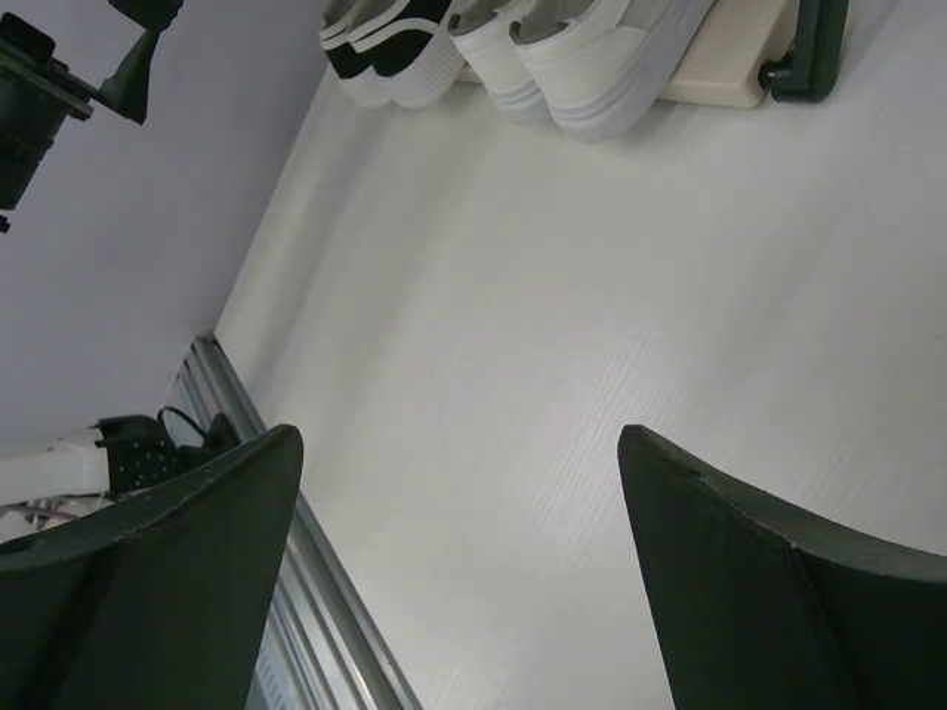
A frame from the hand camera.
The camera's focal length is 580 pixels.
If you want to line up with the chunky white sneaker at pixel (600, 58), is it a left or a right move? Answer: right
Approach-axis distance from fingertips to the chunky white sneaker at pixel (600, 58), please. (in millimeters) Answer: roughly 255 millimeters
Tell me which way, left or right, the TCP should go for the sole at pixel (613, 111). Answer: right
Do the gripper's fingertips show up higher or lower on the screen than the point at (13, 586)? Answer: higher
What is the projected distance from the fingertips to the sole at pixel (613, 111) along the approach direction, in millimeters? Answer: roughly 256 millimeters
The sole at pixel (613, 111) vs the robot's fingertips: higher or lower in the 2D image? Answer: higher
